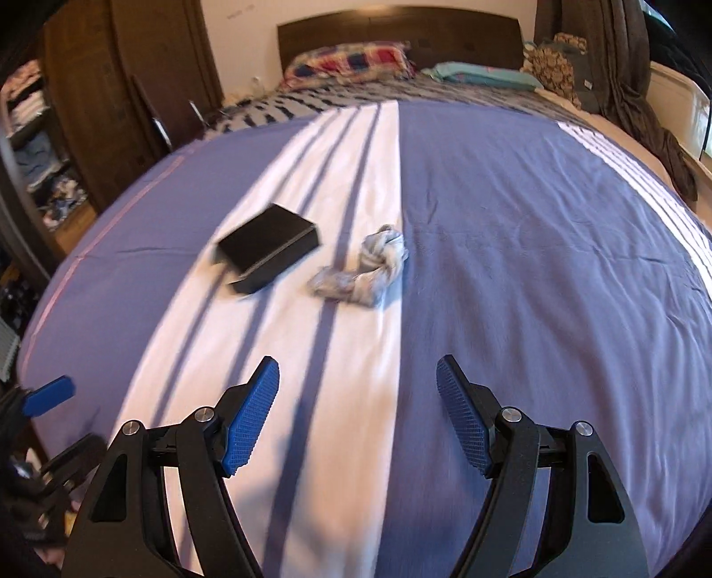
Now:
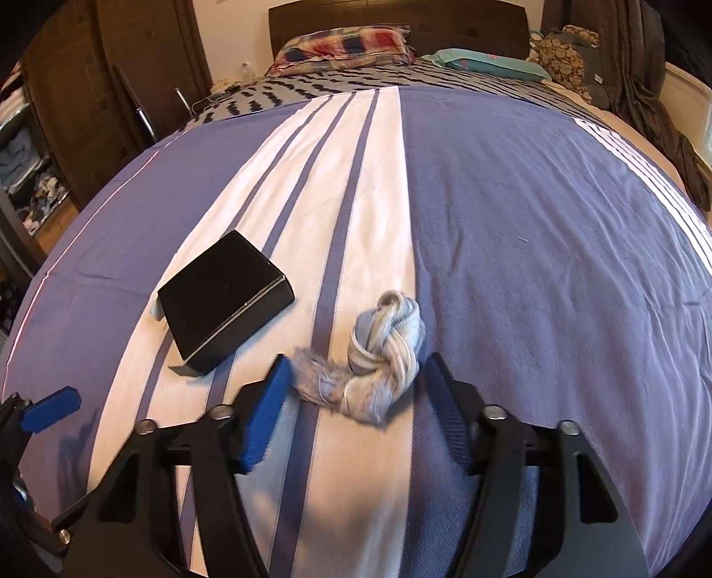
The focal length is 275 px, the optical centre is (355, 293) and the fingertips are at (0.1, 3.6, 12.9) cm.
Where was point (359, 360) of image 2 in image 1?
[366, 261]
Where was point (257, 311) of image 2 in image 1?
[294, 250]
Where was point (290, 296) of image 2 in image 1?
[317, 242]
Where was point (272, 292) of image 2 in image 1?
[306, 234]
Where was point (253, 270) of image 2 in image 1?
[291, 224]
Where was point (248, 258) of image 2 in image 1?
[286, 218]
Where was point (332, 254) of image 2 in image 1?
[345, 218]
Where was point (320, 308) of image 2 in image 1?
[337, 246]
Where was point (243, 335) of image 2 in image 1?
[283, 266]
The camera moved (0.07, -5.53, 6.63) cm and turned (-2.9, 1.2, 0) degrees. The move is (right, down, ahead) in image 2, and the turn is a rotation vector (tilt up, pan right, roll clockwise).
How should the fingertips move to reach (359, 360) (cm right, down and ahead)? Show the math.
Same point in image 1: (366, 261)
Lens distortion: small
Corrected for the turn = (366, 261) rotated by (2.9, -1.2, 0) degrees = (360, 247)
Disparity in y = 247 − 360 = -113 px
Pixels from centre = 247 − 293 = -46 px
Depth = (focal length × move down − pixels from centre × move ahead) / disparity = (275 × (-5.53) − (-46) × 6.63) / (-113) = (-1520.75 − (-304.98)) / (-113) = -1215.77 / (-113) = 10.8 cm
Right of the camera = (x − centre x) × depth / focal length = (359 − 355) × 10.8 / 275 = 0.2 cm
Down from the camera = (y − centre y) × depth / focal length = (360 − 293) × 10.8 / 275 = 2.6 cm
Offset = (right, down, depth) − fingertips = (0.2, 2.6, 10.8) − (0.1, 3.6, 12.9) = (0.1, -1.0, -2.1) cm
Is that point where the fingertips would close? maybe
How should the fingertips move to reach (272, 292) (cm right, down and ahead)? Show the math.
Same point in image 1: (306, 234)
Lens distortion: small
Corrected for the turn = (306, 234) rotated by (2.9, -1.2, 0) degrees = (299, 219)
Disparity in y = 219 − 292 = -73 px
Pixels from centre = 219 − 293 = -74 px
Depth = (focal length × move down − pixels from centre × move ahead) / disparity = (275 × (-5.53) − (-74) × 6.63) / (-73) = (-1520.75 − (-490.62)) / (-73) = -1030.13 / (-73) = 14.1 cm
Right of the camera ≈ -4.4 cm
Down from the camera ≈ 0.0 cm
Offset = (right, down, depth) − fingertips = (-4.4, 0.0, 14.1) − (0.1, 3.6, 12.9) = (-4.5, -3.6, 1.2) cm
Is that point where the fingertips would close? no
